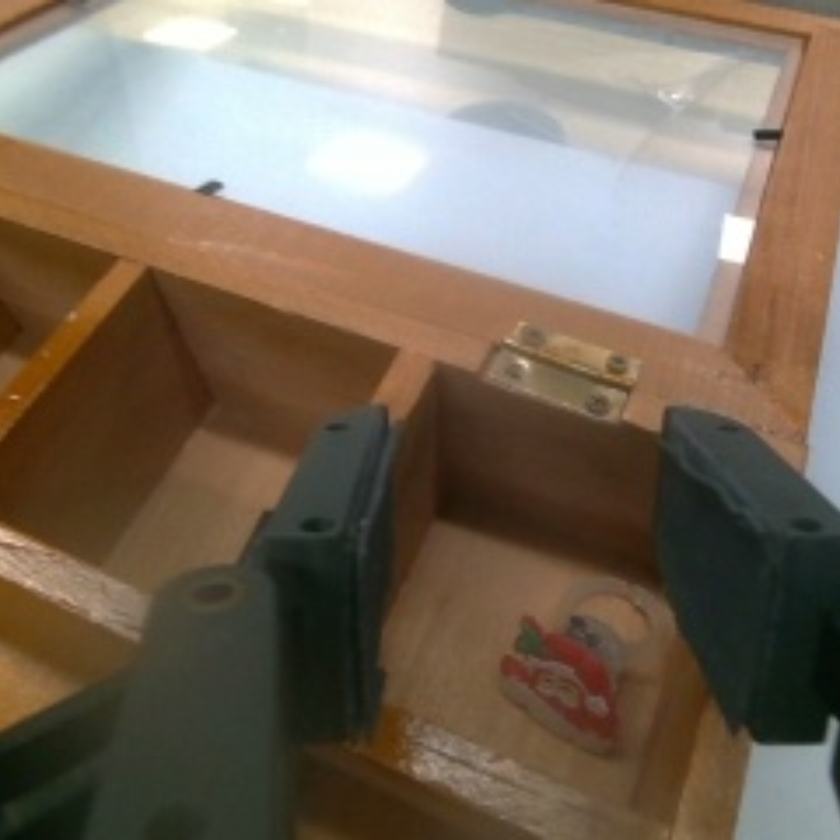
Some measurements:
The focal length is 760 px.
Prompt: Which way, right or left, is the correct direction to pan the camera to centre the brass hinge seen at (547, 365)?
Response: Right.

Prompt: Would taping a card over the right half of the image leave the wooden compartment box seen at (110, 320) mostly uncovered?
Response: Yes.

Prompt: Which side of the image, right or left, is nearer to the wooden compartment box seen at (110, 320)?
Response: Left.

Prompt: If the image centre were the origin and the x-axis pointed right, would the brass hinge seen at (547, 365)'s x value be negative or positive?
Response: Positive.

